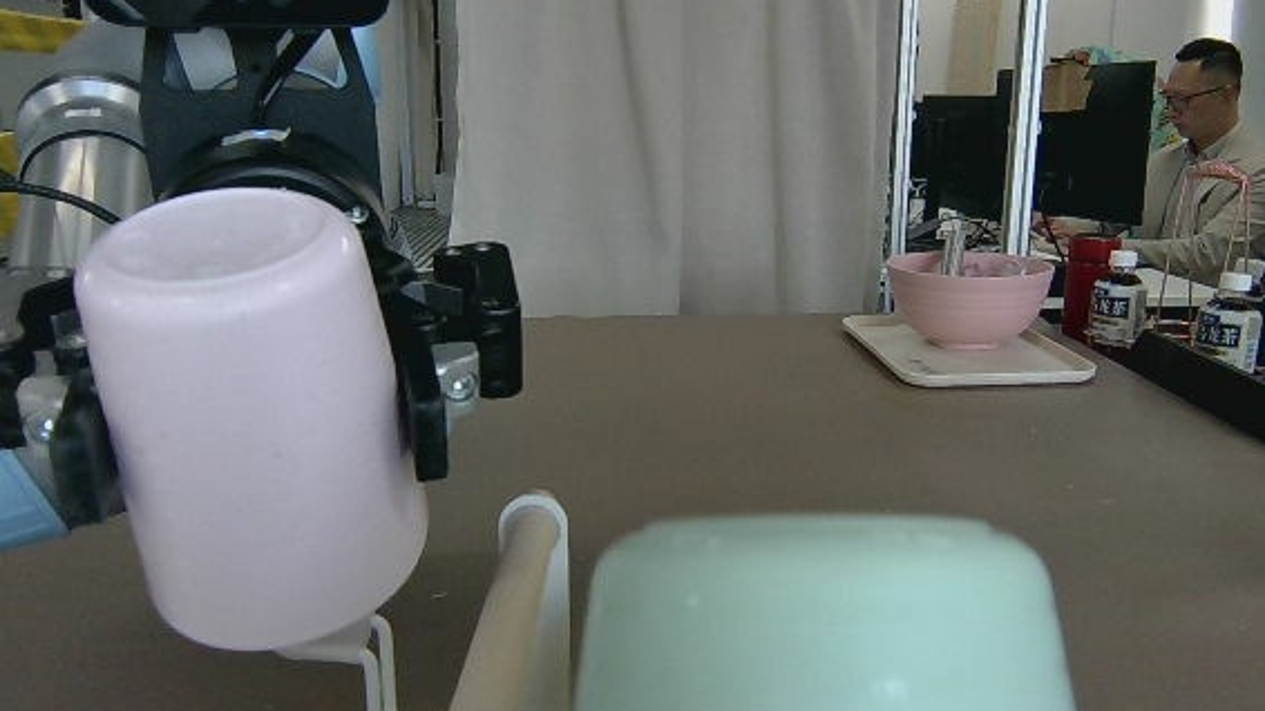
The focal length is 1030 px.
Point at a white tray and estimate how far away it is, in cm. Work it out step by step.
Location: (1031, 361)
Edge pixels: (865, 346), (1094, 372)
Apparent span = sqrt((1094 - 865)^2 + (372 - 346)^2) = 230 px
Actual span: about 25.3 cm
Distance = focal length * actual span / apparent span = 1030 * 25.3 / 230 = 113.3 cm
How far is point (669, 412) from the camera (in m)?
0.986
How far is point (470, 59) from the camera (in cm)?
189.0
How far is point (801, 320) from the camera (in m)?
1.394
